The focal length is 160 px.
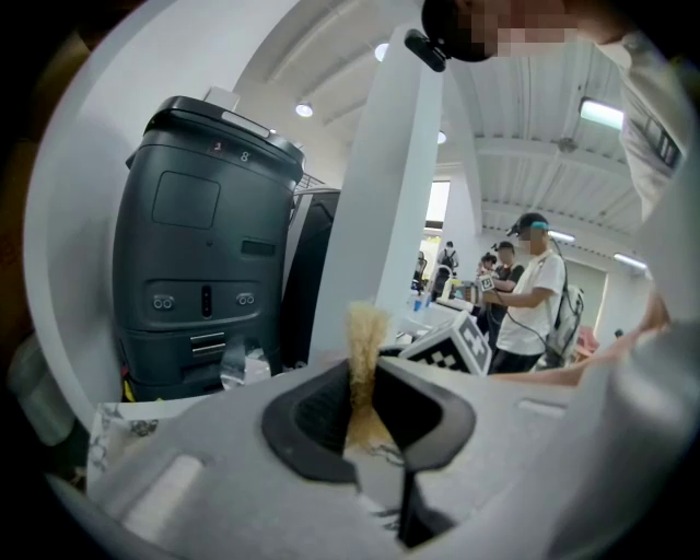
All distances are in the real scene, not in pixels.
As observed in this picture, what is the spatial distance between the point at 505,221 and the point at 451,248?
1.700 metres

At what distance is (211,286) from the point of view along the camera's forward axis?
354mm

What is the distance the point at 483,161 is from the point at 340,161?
16.582 ft

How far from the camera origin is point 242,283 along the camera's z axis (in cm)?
42.5

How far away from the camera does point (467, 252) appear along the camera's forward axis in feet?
14.519

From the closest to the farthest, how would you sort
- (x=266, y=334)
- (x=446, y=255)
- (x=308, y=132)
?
(x=266, y=334) → (x=446, y=255) → (x=308, y=132)

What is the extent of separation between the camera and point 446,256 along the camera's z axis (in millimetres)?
3647

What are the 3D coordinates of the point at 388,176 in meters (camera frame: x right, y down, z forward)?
(0.089, -0.274, 0.404)

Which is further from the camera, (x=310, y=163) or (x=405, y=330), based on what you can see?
(x=310, y=163)

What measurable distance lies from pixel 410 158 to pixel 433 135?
0.237m

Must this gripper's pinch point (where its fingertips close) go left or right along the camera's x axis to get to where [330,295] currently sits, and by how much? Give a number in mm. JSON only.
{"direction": "left", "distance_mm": 89}

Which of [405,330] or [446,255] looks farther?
[446,255]

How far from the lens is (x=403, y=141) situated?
0.374 meters

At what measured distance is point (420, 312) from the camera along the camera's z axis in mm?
1034

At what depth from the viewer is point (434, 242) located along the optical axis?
5105 millimetres

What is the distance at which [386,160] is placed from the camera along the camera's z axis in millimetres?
409

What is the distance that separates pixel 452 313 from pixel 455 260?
3027 millimetres

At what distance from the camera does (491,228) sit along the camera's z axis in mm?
3969

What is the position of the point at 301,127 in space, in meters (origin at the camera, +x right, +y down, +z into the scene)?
(-1.771, -4.869, 4.112)

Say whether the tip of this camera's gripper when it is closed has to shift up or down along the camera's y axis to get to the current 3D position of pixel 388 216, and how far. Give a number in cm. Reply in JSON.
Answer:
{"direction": "up", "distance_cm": 20.9}

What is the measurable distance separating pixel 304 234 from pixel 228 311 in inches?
20.12

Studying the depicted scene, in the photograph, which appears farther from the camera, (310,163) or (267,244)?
(310,163)

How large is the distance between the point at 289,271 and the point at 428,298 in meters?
0.994

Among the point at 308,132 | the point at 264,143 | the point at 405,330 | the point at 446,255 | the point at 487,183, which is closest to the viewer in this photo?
the point at 264,143

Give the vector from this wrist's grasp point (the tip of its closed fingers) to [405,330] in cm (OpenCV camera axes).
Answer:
(23.1, 20.8, 65.3)

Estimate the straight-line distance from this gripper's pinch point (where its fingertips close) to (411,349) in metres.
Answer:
0.063

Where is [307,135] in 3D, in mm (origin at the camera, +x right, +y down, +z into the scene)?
(-1595, -4726, 4360)
